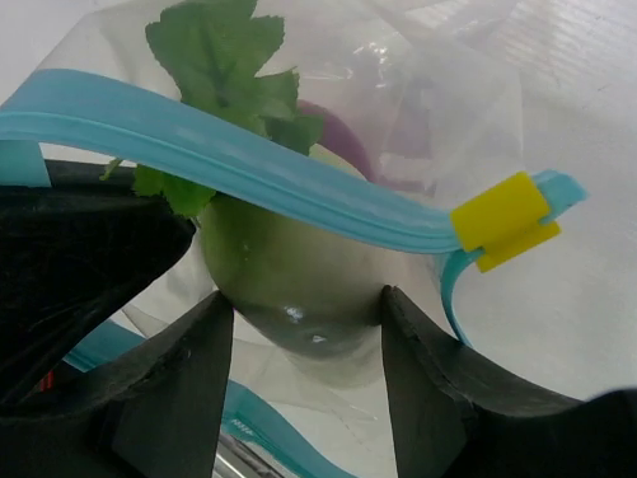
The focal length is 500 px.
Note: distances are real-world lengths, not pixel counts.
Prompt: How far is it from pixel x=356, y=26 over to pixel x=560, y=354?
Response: 18.2 centimetres.

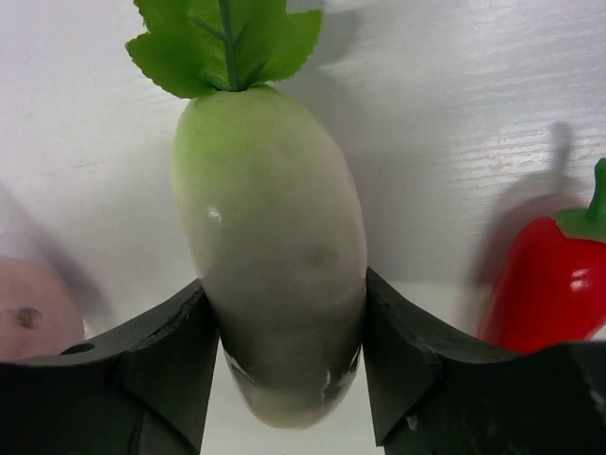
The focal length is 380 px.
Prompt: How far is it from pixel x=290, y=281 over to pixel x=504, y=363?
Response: 6.4 centimetres.

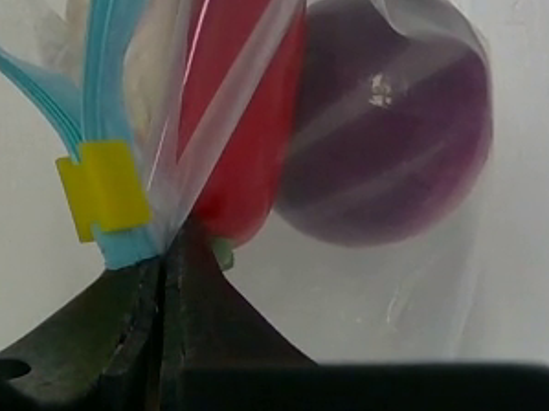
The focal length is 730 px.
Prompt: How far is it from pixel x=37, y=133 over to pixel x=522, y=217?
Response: 24.1 centimetres.

